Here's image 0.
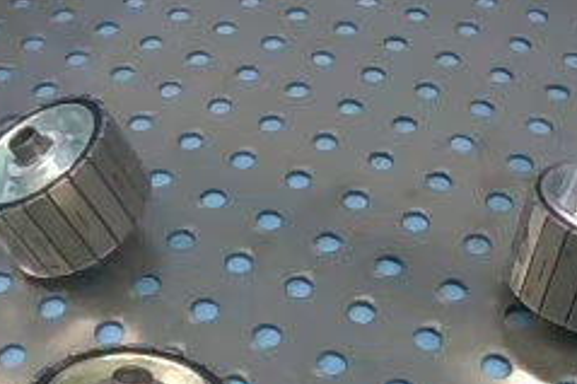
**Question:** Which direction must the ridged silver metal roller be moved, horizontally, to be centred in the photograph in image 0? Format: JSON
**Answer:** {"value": "right"}

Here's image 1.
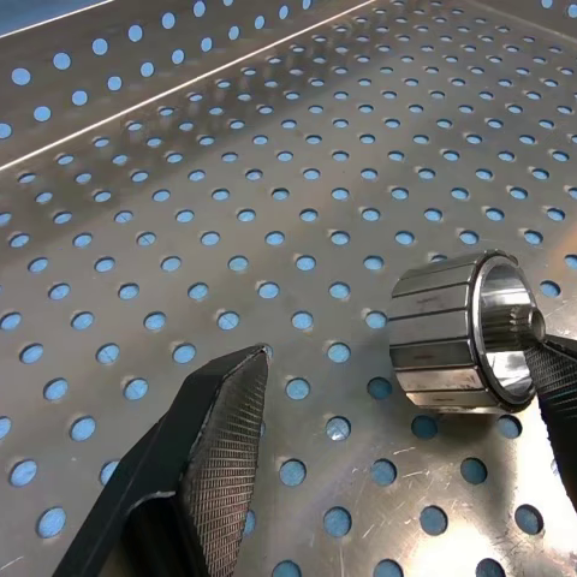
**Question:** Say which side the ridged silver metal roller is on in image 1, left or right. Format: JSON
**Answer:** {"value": "right"}

